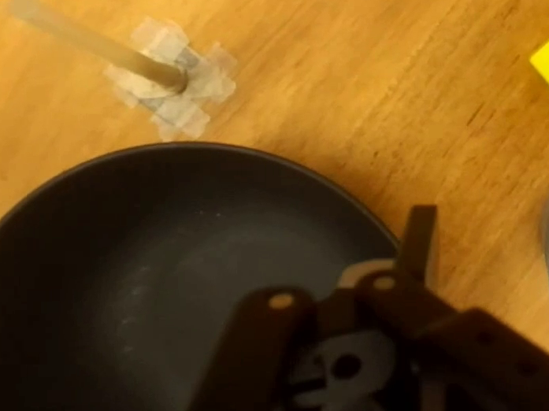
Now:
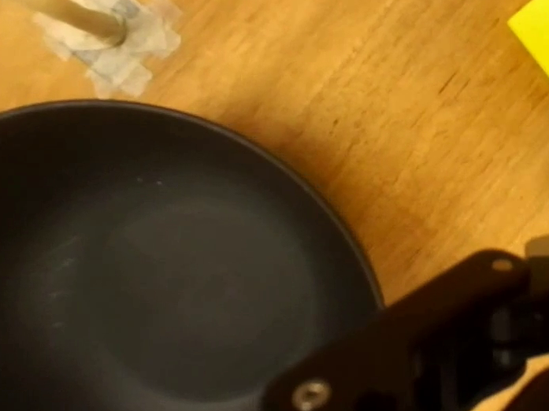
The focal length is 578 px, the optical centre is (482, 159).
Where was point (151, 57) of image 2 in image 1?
[209, 102]
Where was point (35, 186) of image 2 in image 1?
[114, 221]
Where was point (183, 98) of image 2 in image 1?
[238, 136]
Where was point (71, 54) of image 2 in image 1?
[138, 102]
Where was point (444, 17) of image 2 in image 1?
[470, 56]
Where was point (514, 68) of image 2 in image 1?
[535, 99]
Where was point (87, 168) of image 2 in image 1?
[158, 204]
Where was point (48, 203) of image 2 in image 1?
[122, 236]
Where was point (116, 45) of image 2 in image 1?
[179, 92]
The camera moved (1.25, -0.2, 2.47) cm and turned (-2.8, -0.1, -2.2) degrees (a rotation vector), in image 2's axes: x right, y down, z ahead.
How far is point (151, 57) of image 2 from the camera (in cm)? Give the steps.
Same point in image 1: (209, 102)
Lens distortion: small
Without the rotation = (209, 102) rotated by (2.8, 0.1, 2.2) degrees = (211, 63)
Shift in x = 211 − 151 = 60 px
Pixels from centre = 211 − 482 = -271 px
Depth = (focal length × move right − pixels from centre × move ahead) / shift = (578 × 1.25 − (-271) × 2.47) / 60 = (722.5 − (-669.37)) / 60 = 1391.87 / 60 = 23.2 cm
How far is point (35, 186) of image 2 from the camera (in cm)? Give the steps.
Same point in image 1: (114, 221)
Lens distortion: small
Without the rotation = (114, 221) rotated by (2.8, 0.1, 2.2) degrees = (115, 178)
Shift in x = 115 − 35 = 80 px
Pixels from centre = 115 − 482 = -367 px
Depth = (focal length × move right − pixels from centre × move ahead) / shift = (578 × 1.25 − (-367) × 2.47) / 80 = (722.5 − (-906.49)) / 80 = 1628.99 / 80 = 20.4 cm
